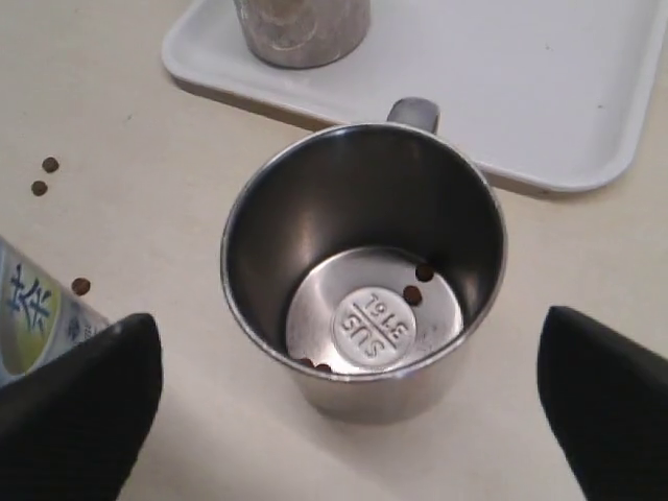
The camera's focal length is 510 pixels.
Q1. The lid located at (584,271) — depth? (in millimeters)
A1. No lid visible.

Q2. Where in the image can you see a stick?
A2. No stick visible.

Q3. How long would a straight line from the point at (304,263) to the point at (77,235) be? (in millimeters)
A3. 127

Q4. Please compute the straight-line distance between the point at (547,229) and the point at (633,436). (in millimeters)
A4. 169

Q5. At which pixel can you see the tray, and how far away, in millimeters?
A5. (501,94), 290 millimetres

